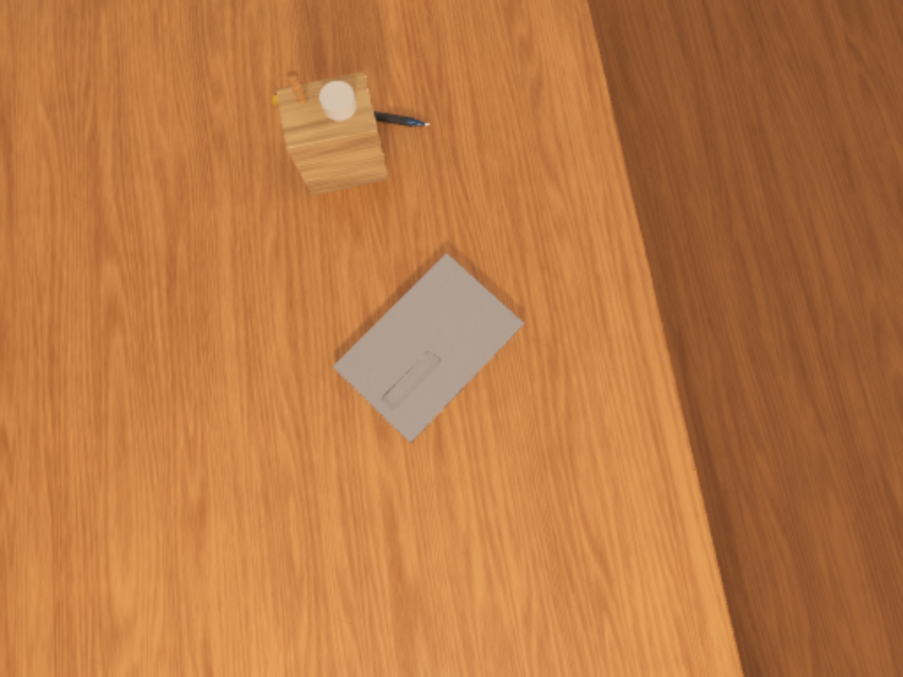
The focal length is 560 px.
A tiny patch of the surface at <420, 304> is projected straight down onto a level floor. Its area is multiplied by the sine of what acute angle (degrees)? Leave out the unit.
90
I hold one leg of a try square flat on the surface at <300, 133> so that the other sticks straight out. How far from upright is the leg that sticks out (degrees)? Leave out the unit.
0
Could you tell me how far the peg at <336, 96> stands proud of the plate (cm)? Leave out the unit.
1.0
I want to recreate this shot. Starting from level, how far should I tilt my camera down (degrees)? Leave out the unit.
79
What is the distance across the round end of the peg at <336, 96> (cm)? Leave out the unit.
2.3
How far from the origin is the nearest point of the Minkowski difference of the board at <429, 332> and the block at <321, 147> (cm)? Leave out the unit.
7.9
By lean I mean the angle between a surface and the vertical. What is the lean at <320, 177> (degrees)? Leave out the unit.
0
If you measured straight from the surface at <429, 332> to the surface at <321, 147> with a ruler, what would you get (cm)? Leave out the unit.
14.9
